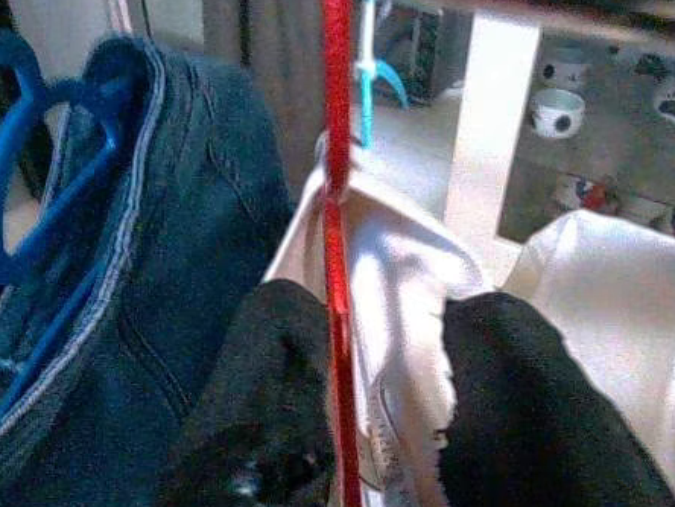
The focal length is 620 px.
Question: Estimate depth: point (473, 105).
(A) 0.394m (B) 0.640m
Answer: B

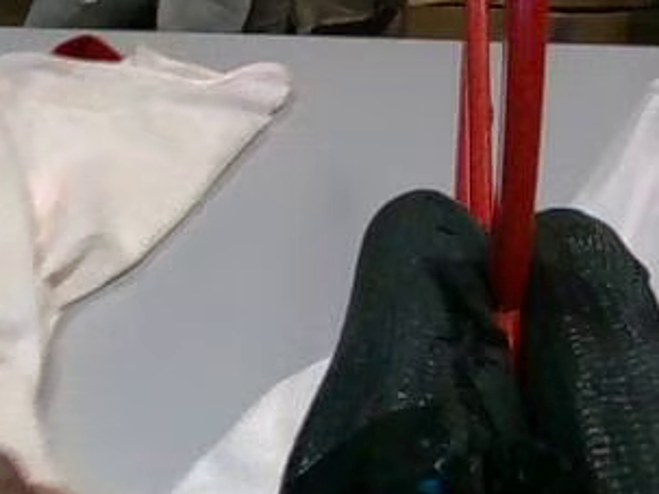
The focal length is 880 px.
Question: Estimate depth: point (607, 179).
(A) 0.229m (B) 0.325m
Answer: B

